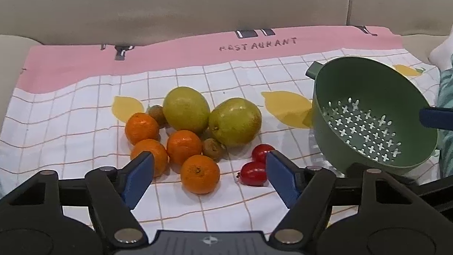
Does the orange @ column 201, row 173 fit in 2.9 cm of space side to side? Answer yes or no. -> No.
